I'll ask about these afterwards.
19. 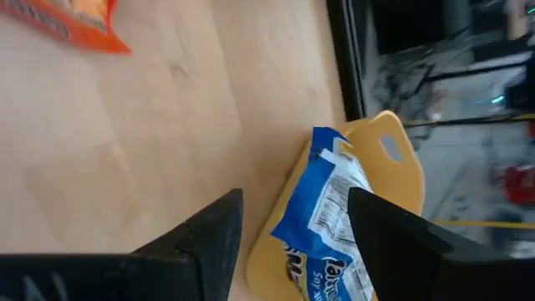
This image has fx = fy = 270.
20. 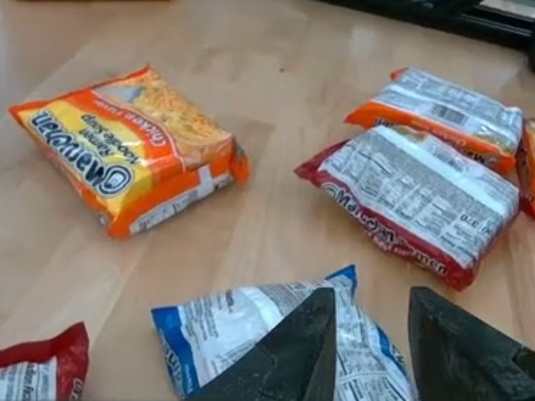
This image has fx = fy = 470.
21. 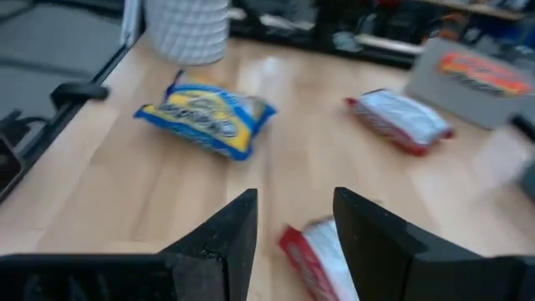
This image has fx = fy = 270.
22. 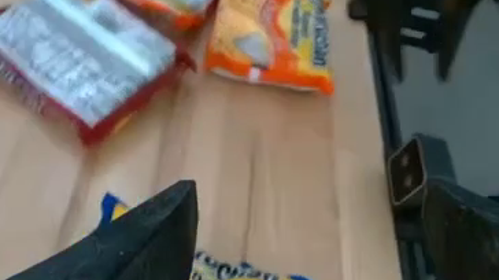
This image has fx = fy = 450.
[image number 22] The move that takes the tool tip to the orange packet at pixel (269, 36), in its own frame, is 0.5 inches left, 0.0 inches up and 11.2 inches forward.
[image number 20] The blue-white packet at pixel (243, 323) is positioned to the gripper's left.
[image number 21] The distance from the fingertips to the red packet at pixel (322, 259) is 4.7 inches.
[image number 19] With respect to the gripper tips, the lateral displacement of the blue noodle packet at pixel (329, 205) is 1.0 inches right.
